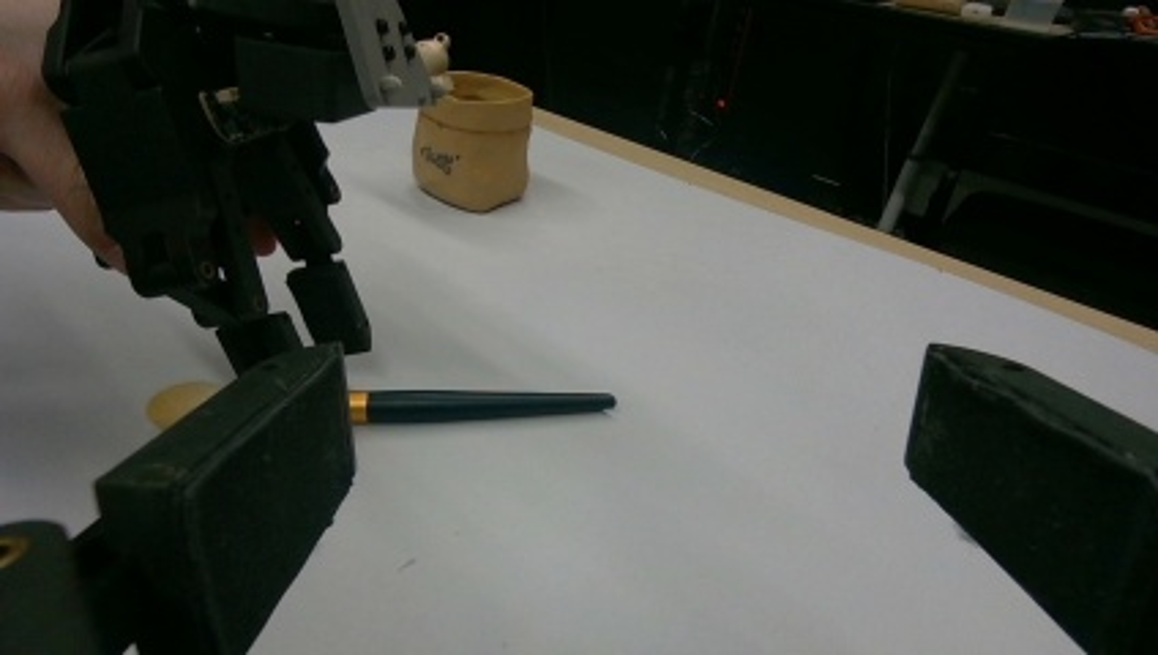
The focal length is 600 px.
How wide does the hand have to open to take the tan bear-faced cup?
[A] 0.05 m
[B] 0.08 m
B
Distance from camera: which is greater, the tan bear-faced cup or the makeup brush?
[A] the tan bear-faced cup
[B] the makeup brush
A
